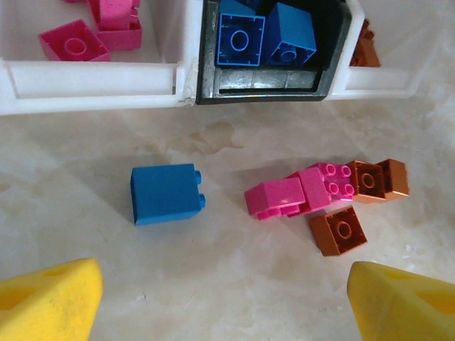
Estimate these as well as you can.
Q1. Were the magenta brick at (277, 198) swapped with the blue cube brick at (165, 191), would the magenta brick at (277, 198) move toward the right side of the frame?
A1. no

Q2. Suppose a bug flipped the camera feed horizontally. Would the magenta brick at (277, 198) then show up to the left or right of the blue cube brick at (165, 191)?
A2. left

